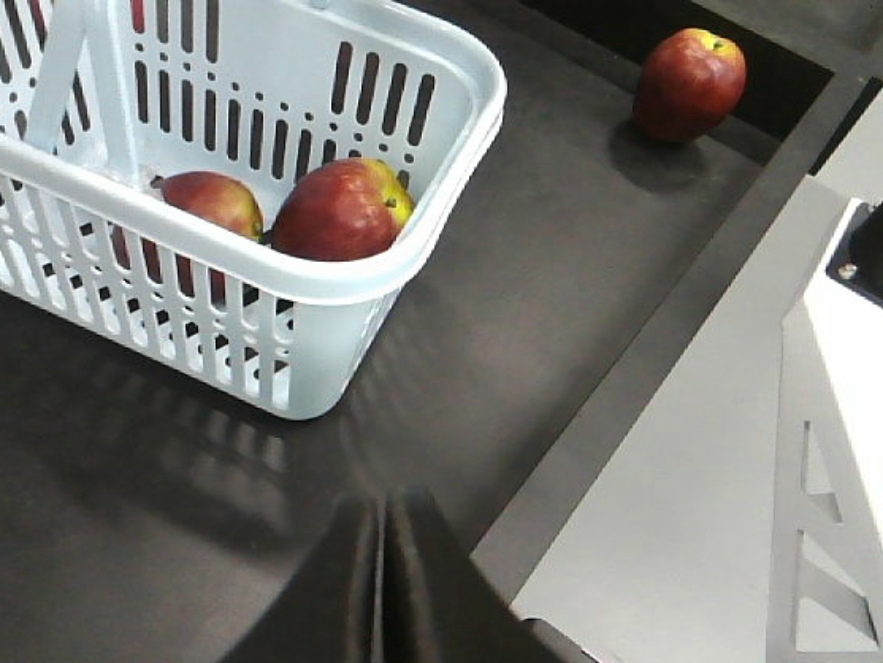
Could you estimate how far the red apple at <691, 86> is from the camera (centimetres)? Its depth is about 57.6 cm.
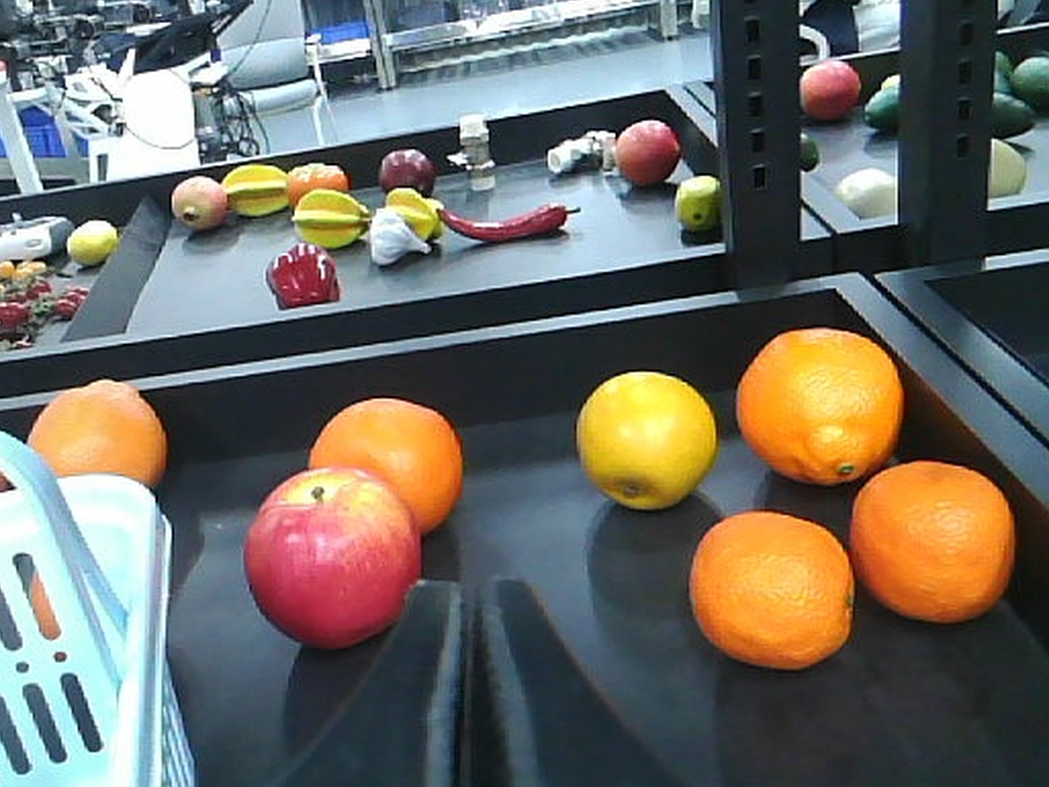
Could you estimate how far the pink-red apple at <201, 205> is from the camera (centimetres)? Its depth is about 143.5 cm.
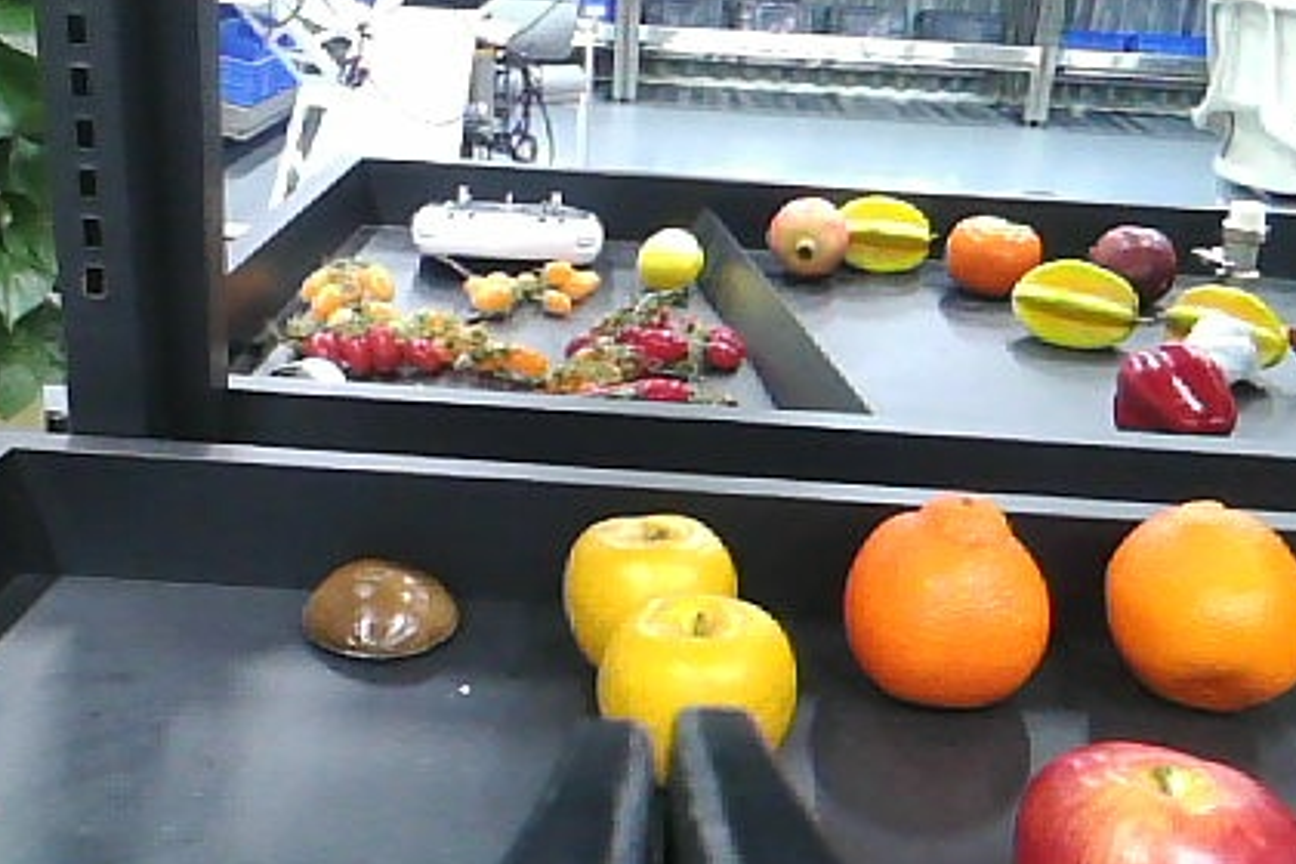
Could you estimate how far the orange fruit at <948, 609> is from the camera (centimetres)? Its depth is about 69.0 cm.
